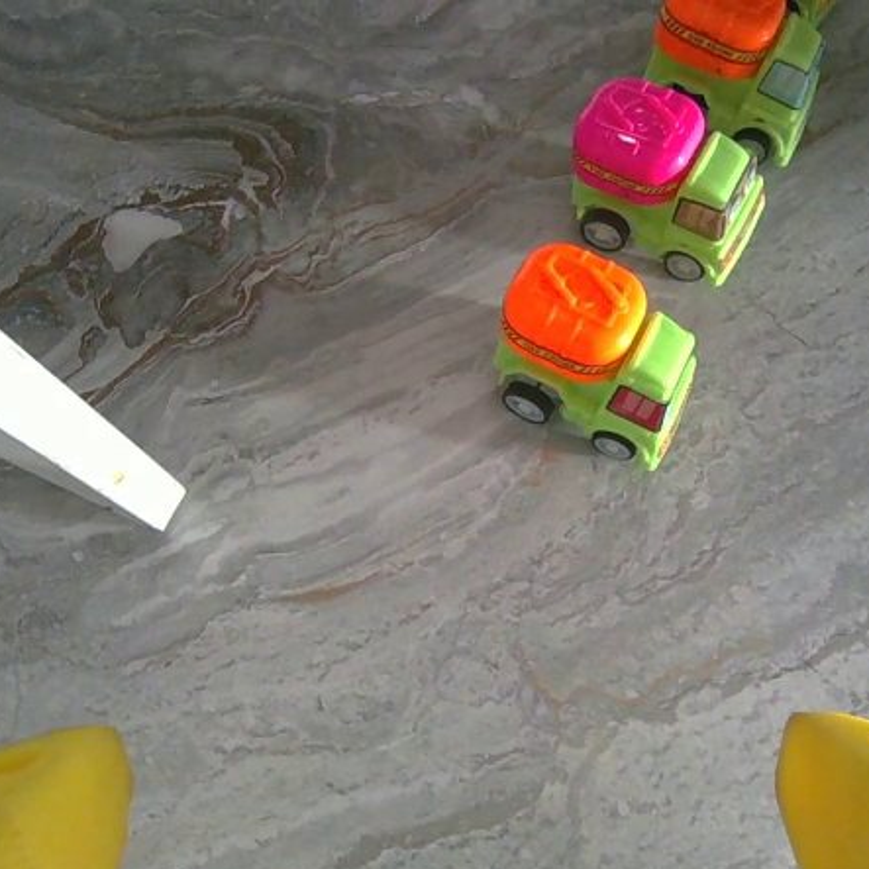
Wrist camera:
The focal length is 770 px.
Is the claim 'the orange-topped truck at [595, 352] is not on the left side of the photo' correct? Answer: yes
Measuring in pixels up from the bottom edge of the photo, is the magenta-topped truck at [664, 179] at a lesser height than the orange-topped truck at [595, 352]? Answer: no
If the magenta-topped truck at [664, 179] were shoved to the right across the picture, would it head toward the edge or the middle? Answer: the edge
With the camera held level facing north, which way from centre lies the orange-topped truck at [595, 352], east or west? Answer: east
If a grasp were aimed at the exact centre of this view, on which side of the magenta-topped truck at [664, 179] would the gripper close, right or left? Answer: left
